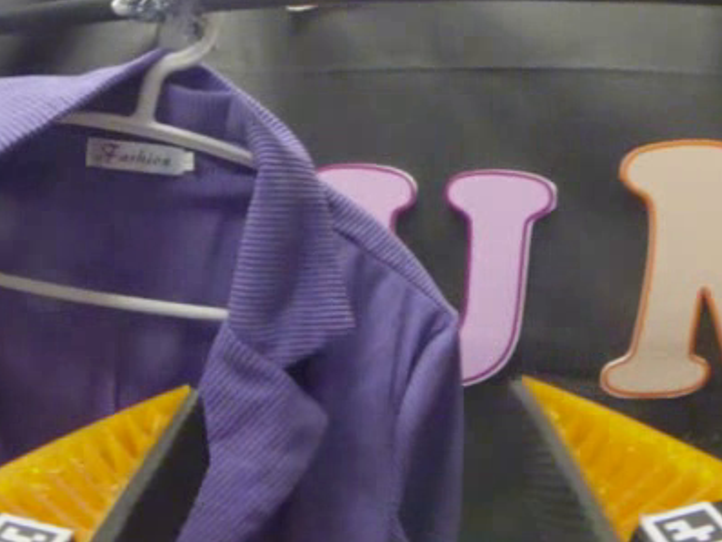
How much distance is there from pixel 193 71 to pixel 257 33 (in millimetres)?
562

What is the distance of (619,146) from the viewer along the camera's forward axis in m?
0.549

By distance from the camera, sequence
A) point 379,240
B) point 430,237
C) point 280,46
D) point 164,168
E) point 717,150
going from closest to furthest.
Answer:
point 164,168
point 379,240
point 717,150
point 430,237
point 280,46

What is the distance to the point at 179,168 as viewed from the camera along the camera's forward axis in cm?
28.0

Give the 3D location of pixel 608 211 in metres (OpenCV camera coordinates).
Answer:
(0.257, -0.060, 0.562)

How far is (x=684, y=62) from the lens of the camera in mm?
507

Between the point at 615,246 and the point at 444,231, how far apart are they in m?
0.192

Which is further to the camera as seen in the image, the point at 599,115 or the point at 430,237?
the point at 430,237

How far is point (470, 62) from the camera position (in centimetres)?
62.4

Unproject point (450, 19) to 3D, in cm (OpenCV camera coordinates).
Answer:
(11.1, -34.0, 63.2)

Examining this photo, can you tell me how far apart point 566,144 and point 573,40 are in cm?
13.5

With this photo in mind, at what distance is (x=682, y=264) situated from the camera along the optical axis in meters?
0.521

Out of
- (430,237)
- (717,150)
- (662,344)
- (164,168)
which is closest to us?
(164,168)

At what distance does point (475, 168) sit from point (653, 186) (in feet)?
0.660

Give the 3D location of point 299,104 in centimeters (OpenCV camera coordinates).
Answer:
(-8.3, -24.8, 73.6)

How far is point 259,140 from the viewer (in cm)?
28.4

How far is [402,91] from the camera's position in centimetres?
66.6

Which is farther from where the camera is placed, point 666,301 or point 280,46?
point 280,46

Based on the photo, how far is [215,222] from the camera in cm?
29.0

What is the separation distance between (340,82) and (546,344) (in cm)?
44.3

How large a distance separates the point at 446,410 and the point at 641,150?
35.1cm

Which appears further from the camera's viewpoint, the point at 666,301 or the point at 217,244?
the point at 666,301

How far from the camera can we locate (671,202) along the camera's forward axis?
512 millimetres
